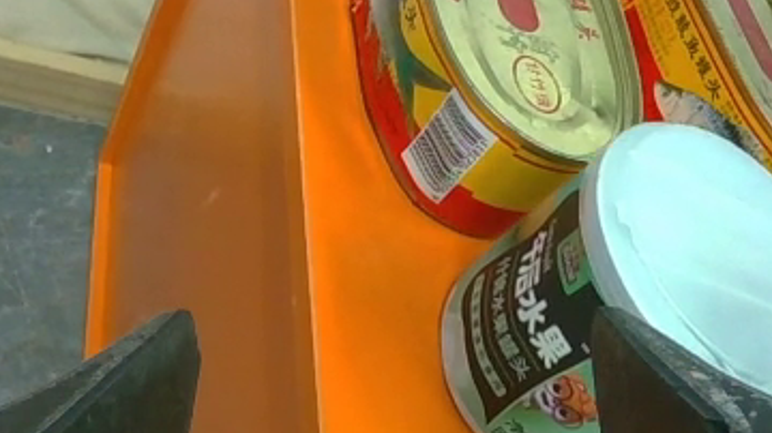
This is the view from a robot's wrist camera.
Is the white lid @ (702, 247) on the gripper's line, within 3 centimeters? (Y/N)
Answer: N
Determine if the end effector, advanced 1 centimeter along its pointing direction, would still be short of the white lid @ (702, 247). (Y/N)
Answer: Y
